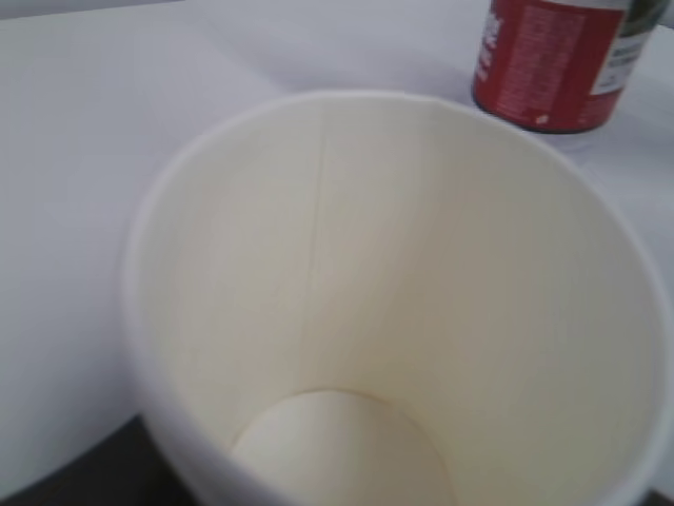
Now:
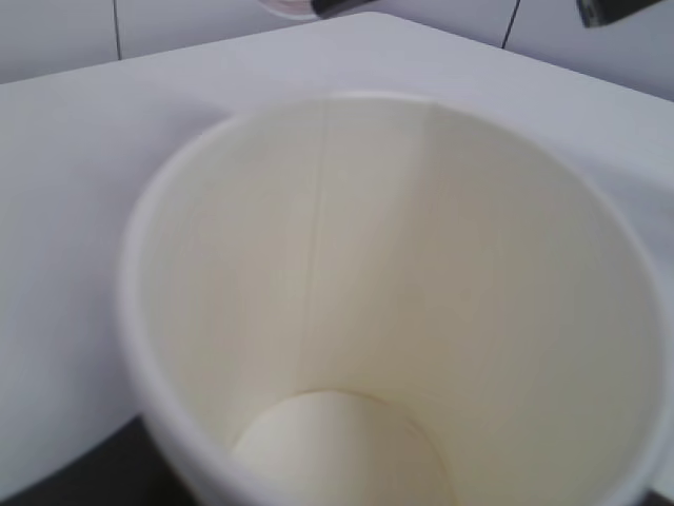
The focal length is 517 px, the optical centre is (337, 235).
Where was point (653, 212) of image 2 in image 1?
out of view
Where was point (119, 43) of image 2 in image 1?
out of view
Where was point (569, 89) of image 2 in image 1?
out of view
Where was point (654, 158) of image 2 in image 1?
out of view
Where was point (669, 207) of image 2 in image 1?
out of view
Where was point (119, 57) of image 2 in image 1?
out of view
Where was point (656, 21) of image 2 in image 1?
out of view
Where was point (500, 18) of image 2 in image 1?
out of view
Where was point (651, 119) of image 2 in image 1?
out of view
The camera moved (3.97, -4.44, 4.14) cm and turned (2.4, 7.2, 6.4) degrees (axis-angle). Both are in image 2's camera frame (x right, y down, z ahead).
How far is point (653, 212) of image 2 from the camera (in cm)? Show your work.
In image 1: out of view, so can't triangulate
Depth by eye ≈ 31.2 cm
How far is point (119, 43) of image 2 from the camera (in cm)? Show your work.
In image 1: out of view, so can't triangulate
Depth by eye ≈ 38.5 cm
